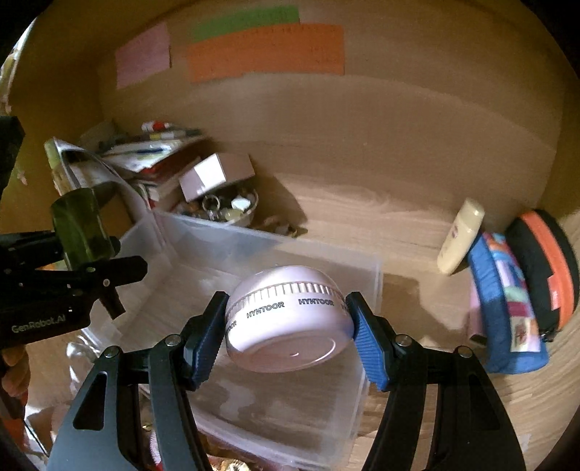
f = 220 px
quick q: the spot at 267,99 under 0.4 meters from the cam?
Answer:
Yes
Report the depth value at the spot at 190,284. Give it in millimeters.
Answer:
Roughly 248 millimeters
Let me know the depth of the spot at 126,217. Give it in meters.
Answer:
Roughly 0.247 meters
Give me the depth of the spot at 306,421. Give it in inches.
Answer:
Roughly 5.5 inches
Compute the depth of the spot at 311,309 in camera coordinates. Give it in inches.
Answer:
Roughly 3.2 inches
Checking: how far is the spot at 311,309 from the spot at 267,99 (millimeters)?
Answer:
Roughly 244 millimeters
